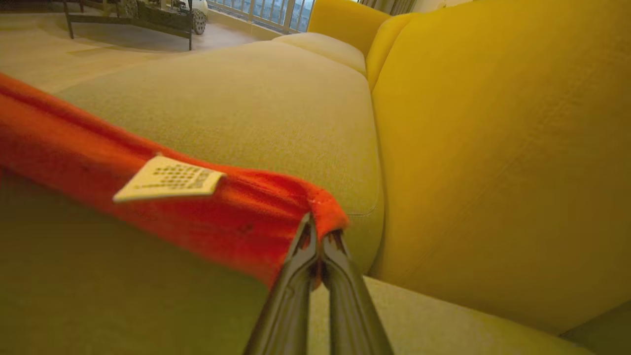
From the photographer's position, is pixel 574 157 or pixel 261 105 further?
pixel 261 105

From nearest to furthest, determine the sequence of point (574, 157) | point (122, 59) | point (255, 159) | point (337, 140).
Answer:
point (574, 157) → point (255, 159) → point (337, 140) → point (122, 59)

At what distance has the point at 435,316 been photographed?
0.197m

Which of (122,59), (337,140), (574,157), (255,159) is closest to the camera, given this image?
(574,157)

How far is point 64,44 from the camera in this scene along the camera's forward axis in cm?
125.6

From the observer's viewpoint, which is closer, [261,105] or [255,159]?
[255,159]

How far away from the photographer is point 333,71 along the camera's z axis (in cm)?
88.8

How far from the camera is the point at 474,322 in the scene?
0.208 meters

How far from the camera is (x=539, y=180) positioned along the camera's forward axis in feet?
0.742

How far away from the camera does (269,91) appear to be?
0.494 m

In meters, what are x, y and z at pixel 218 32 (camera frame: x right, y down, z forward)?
(-1.085, -1.835, 2.647)

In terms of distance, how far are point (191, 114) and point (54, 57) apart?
1468mm

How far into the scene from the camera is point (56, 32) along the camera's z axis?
1.368m

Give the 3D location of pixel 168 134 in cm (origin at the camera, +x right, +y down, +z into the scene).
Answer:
(-18.7, -8.0, 30.5)

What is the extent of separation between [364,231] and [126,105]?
1.205ft

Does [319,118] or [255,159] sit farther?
[319,118]

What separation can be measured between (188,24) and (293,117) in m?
2.441

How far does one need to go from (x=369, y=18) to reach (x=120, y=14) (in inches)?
81.98

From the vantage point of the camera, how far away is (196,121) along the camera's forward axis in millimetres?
336

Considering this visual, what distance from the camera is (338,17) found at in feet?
6.898

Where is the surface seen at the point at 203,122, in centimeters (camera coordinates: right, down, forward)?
(-15.7, -10.5, 33.8)

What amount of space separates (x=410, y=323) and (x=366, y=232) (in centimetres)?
16.1

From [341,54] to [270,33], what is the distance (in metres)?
2.263
